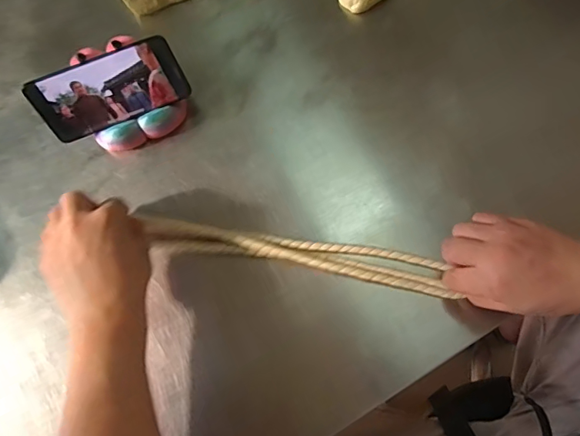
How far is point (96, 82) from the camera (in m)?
0.508
